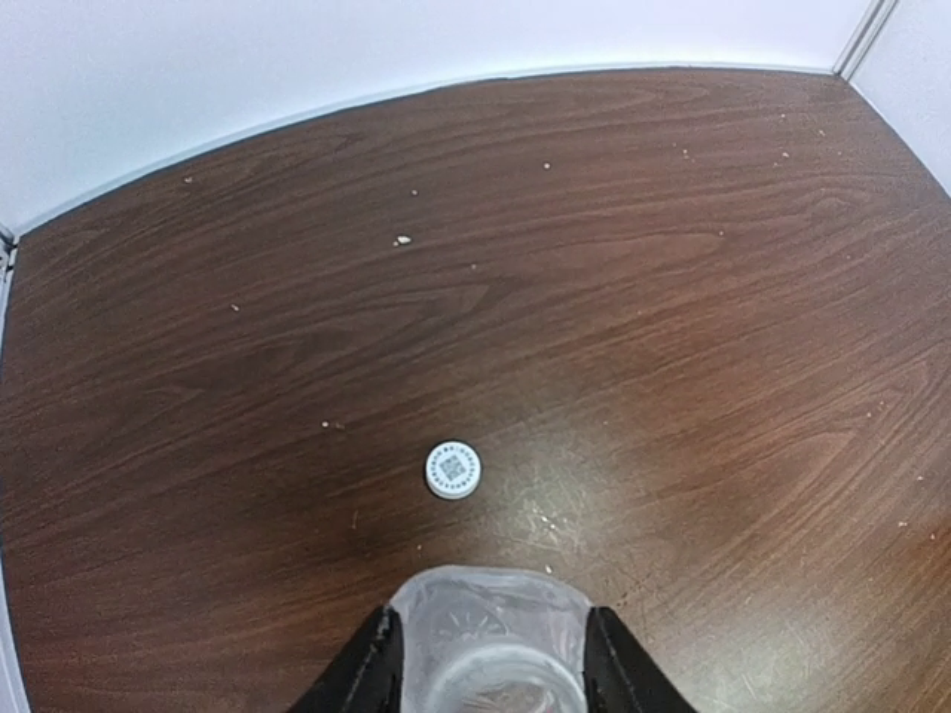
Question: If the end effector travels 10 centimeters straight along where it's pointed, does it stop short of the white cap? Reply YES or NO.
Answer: YES

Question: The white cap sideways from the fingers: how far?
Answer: left 2.2 centimeters

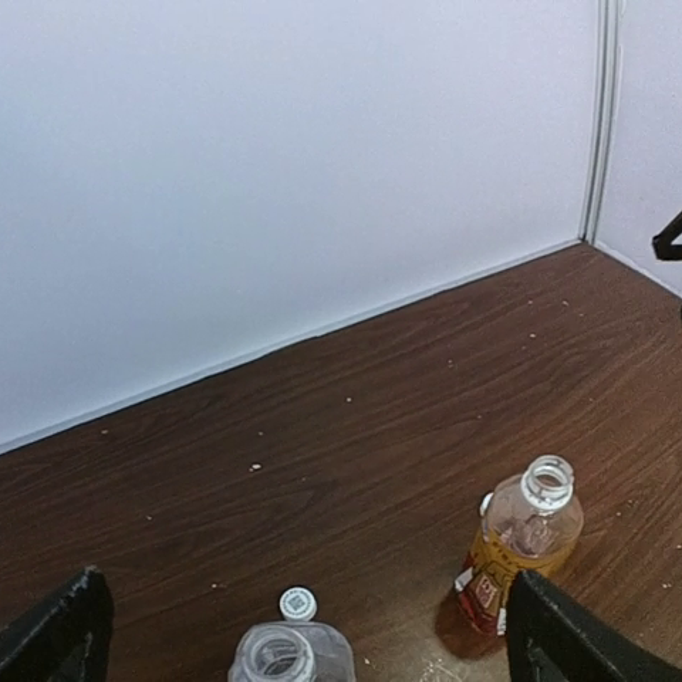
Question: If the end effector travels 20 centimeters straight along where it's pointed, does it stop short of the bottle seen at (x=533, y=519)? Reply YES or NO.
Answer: NO

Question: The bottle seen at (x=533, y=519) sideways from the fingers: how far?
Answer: right 13.1 centimeters

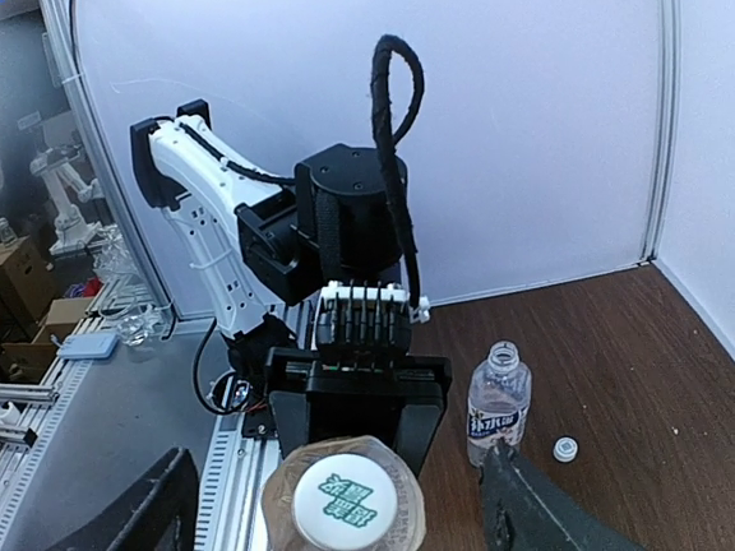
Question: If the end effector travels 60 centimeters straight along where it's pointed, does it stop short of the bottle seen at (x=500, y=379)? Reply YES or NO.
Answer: NO

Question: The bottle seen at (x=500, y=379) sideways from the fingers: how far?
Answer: right 16.4 centimeters

